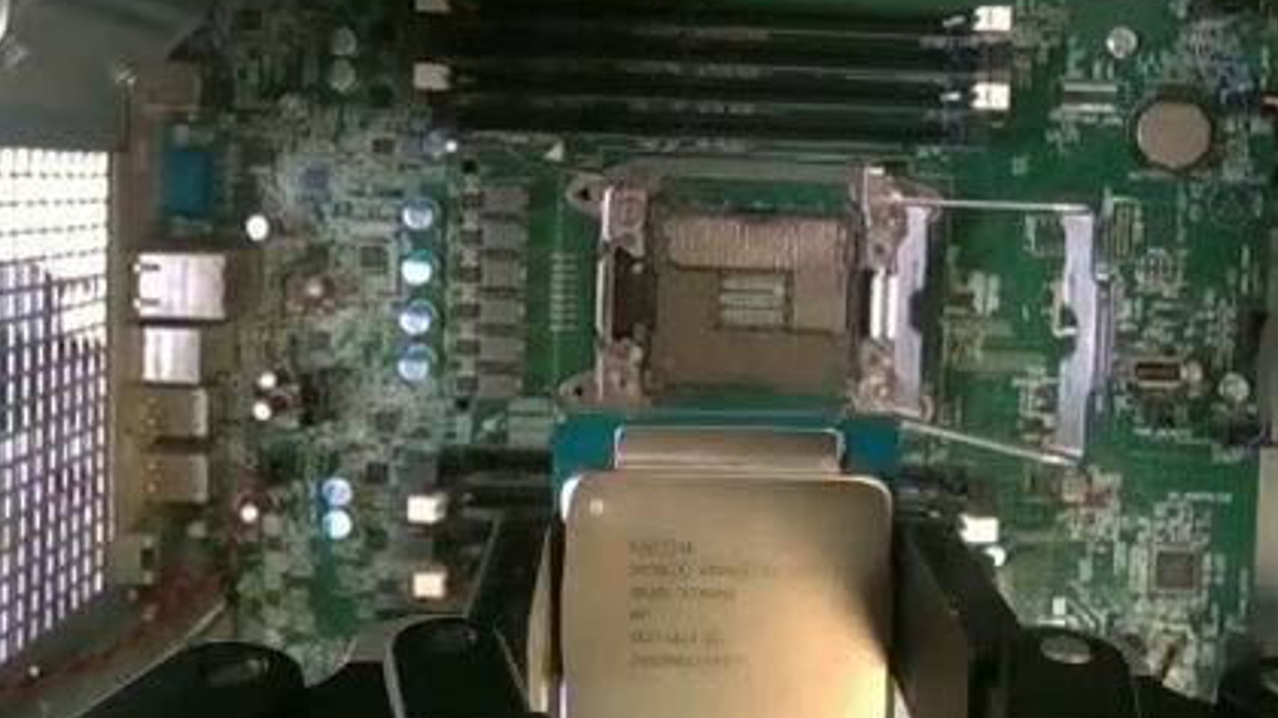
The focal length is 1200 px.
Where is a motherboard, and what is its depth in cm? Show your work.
Position in the image: (509, 229)
Opposite edges: (137, 386), (1265, 438)
Size in the image = √((1265 - 137)² + (438 - 386)²) = 1129 px
Real size ≈ 30.5 cm
Distance from the camera = focal length · real size / size in the image = 1200 · 30.5 / 1129 = 32.4 cm
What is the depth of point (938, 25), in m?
0.326
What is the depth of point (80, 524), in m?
0.286
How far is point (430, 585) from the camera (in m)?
0.318
